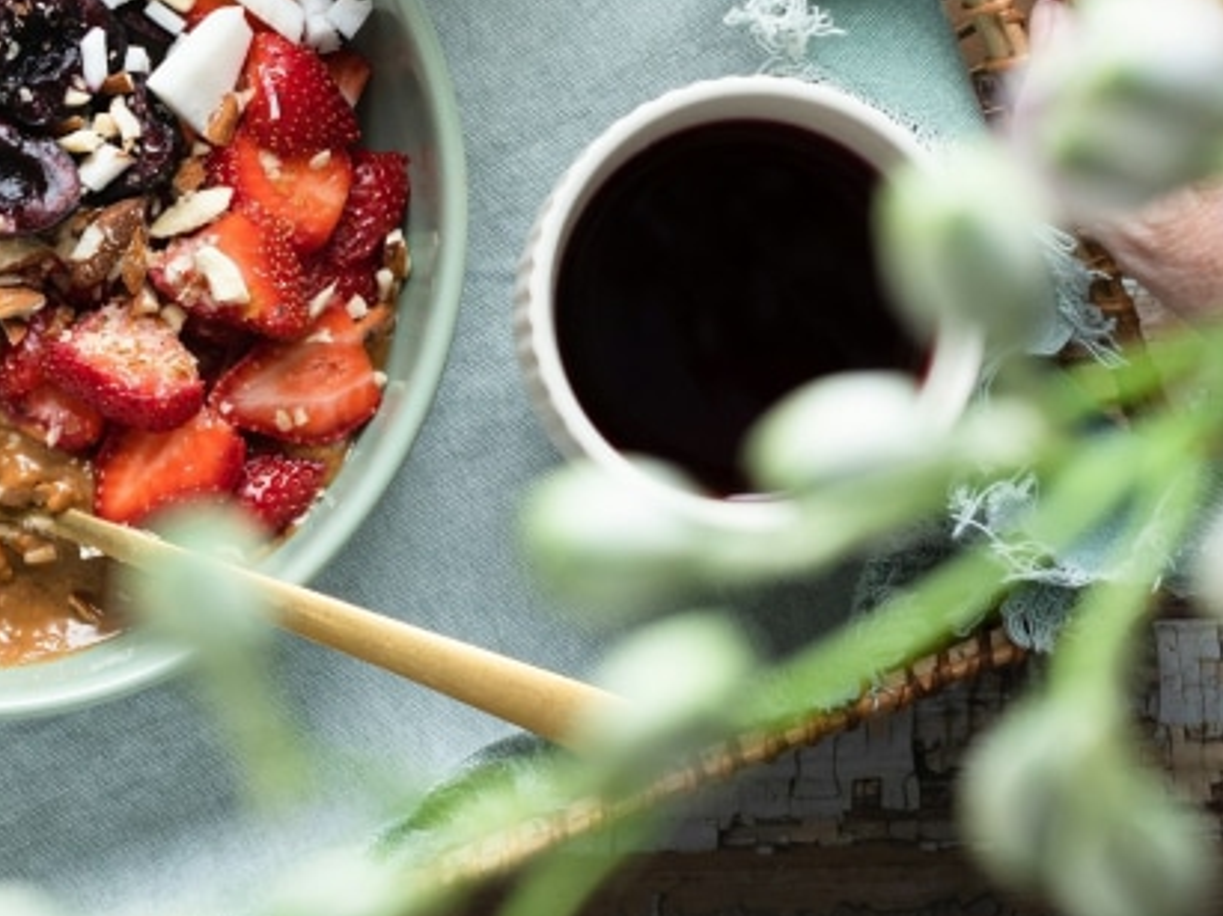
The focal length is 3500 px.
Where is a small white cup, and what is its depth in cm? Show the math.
Location: (623, 147)
Opposite edges: (549, 438), (852, 96)
Apparent size = sqrt((852 - 549)^2 + (438 - 96)^2) = 457 px
Physical size: about 8.4 cm
Distance from the camera = focal length * physical size / apparent size = 3500 * 8.4 / 457 = 64.3 cm
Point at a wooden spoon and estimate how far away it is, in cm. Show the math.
Location: (379, 640)
Opposite edges: (55, 518), (590, 724)
Apparent size = sqrt((590 - 55)^2 + (724 - 518)^2) = 573 px
Physical size: about 10.7 cm
Distance from the camera = focal length * physical size / apparent size = 3500 * 10.7 / 573 = 65.4 cm
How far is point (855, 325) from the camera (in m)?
0.65
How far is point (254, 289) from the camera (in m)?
0.67
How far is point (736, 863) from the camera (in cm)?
74.9
